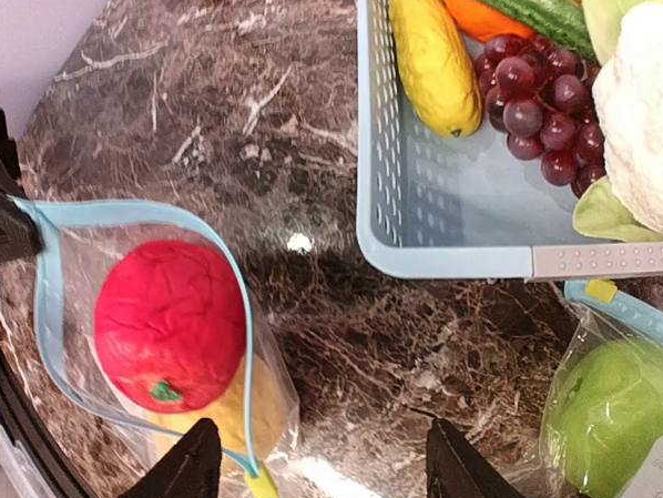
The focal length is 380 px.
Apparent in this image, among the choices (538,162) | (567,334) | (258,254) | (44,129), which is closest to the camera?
(567,334)

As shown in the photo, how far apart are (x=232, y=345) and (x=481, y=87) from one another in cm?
18.7

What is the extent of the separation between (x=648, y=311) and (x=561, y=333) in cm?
5.5

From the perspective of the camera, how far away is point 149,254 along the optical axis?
0.426 ft

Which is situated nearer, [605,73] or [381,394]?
[605,73]

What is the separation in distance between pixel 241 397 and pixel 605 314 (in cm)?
16.0

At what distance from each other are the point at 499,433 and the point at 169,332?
6.88 inches

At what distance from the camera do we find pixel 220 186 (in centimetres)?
27.9

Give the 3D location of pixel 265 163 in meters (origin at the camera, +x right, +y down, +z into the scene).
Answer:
(-0.048, -0.062, 0.271)

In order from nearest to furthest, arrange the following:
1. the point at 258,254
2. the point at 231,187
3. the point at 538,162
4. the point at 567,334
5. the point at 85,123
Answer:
the point at 567,334 → the point at 538,162 → the point at 258,254 → the point at 231,187 → the point at 85,123

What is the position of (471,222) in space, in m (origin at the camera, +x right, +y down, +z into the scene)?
(0.082, -0.015, 0.211)

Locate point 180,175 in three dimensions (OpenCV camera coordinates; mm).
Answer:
(-126, -61, 296)

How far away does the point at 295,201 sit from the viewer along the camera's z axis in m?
0.254

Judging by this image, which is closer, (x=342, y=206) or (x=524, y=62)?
(x=524, y=62)

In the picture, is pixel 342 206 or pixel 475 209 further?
pixel 342 206

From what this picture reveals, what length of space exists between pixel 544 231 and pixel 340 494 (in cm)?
19.5

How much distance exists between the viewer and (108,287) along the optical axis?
4.83 inches

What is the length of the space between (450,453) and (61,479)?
388 millimetres

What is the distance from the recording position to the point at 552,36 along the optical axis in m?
0.159

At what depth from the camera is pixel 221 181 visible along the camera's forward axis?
0.279 meters

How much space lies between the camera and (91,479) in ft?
0.814

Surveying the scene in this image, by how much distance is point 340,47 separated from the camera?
0.281m

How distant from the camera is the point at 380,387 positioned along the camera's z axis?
8.09 inches
